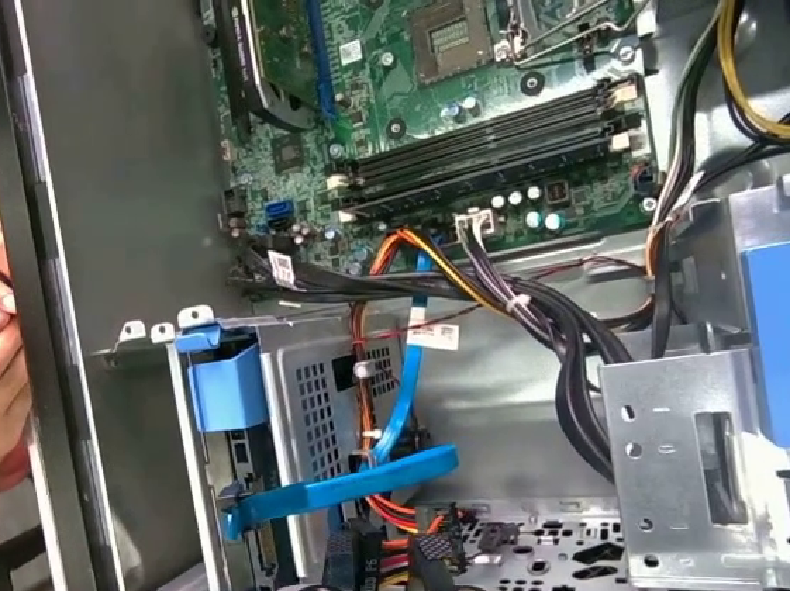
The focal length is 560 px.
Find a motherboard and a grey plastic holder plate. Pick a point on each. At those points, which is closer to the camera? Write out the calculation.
Motherboard: at (376, 116), depth ≈ 32.1 cm
Grey plastic holder plate: at (655, 400), depth ≈ 14.3 cm
Compare the depths: 14.3 < 32.1
Closer: grey plastic holder plate
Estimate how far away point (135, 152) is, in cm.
29.7
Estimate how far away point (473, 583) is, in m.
0.253
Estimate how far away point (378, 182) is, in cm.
31.8
